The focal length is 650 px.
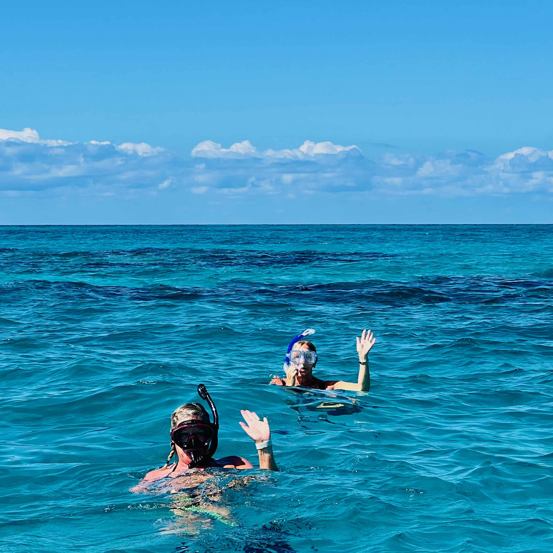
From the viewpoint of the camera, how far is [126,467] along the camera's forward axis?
24.0 feet

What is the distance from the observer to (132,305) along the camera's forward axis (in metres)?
19.7

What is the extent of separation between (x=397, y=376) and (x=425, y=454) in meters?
4.00

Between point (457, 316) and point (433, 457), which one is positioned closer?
point (433, 457)

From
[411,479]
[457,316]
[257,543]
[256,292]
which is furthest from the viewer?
[256,292]

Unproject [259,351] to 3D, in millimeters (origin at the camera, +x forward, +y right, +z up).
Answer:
(13487, -351, -1557)

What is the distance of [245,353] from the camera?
522 inches

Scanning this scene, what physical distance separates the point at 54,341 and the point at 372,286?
1294 centimetres

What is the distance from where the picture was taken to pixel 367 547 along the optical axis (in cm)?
533

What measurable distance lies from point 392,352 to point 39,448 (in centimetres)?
761

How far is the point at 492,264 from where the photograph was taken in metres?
33.4

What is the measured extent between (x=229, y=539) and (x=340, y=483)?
1758 millimetres

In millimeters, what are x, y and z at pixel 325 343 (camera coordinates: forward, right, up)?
(14310, 1089, -1491)

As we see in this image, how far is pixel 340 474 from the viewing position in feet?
22.5

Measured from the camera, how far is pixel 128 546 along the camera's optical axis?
17.3ft

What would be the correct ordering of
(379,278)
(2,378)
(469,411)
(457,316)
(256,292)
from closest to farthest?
1. (469,411)
2. (2,378)
3. (457,316)
4. (256,292)
5. (379,278)

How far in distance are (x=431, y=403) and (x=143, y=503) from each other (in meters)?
5.12

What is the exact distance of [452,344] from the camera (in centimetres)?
1387

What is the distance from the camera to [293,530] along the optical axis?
553cm

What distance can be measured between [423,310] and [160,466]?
1263 cm

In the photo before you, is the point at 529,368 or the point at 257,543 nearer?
the point at 257,543

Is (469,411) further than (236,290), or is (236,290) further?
(236,290)

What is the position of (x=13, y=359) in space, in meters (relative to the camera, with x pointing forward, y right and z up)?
(12.49, -5.06, -1.59)
